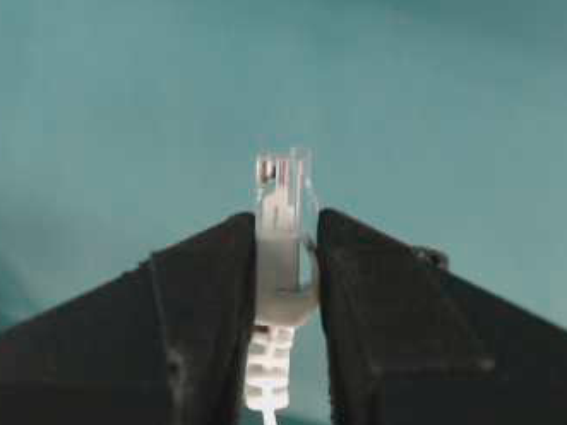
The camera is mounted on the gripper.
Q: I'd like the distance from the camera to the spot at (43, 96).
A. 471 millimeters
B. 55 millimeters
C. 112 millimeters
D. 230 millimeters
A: D
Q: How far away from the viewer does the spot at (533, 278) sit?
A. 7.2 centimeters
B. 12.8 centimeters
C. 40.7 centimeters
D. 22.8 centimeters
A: D
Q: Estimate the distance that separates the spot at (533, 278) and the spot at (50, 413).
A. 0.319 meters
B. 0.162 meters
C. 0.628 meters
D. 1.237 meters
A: B
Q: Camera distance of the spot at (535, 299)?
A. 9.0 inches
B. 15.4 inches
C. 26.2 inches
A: A
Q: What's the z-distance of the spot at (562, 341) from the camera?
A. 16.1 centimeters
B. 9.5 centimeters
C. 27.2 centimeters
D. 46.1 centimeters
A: B
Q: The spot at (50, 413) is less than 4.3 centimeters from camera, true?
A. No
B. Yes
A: A
